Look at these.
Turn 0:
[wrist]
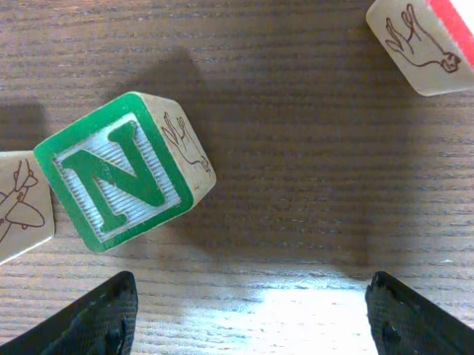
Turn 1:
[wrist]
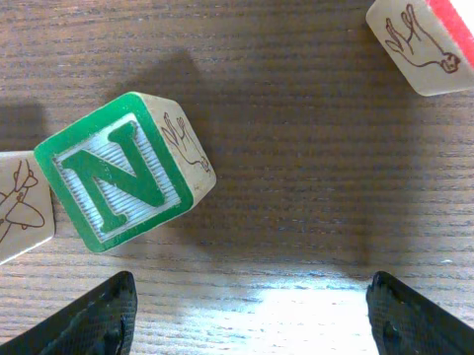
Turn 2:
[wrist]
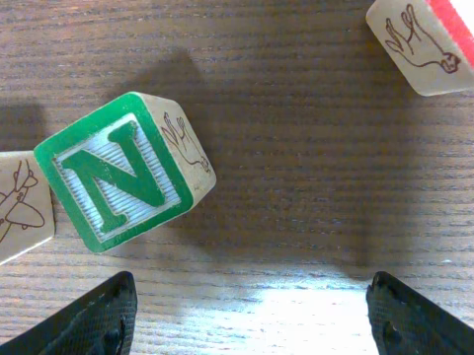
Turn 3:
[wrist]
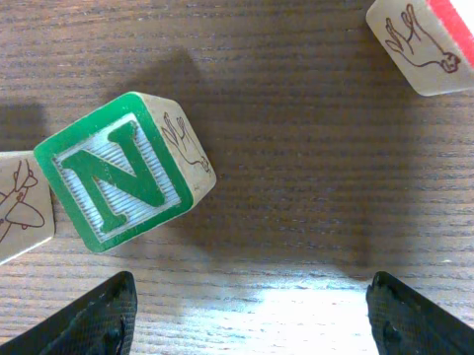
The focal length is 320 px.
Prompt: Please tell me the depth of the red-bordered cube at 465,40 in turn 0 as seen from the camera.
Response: 6.1 centimetres.

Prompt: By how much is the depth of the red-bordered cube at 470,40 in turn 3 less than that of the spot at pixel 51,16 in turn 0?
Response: 4.0 centimetres.

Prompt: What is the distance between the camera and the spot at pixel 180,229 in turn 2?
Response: 10.7 centimetres.

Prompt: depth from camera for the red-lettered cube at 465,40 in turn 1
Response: 6.1 centimetres.

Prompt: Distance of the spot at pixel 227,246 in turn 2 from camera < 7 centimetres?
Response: Nope.

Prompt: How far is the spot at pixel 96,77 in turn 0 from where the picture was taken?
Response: 10.2 centimetres.

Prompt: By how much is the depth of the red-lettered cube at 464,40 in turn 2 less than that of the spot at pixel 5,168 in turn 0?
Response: 2.9 centimetres.

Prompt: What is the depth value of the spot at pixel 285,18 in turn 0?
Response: 9.2 centimetres.

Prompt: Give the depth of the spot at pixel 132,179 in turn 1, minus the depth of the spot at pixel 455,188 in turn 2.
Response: -2.2 centimetres.

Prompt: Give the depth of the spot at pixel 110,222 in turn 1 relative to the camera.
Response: 7.5 centimetres.

